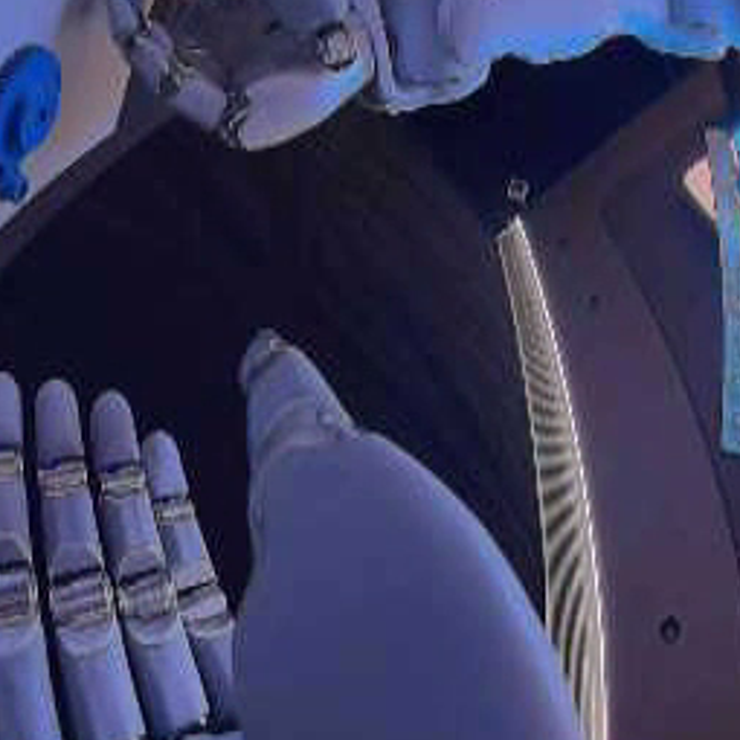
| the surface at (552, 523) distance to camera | 197cm |
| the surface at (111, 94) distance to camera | 26cm |
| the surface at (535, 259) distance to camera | 284cm |
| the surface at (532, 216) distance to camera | 301cm |
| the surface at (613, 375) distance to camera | 199cm |
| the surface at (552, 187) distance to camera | 291cm |
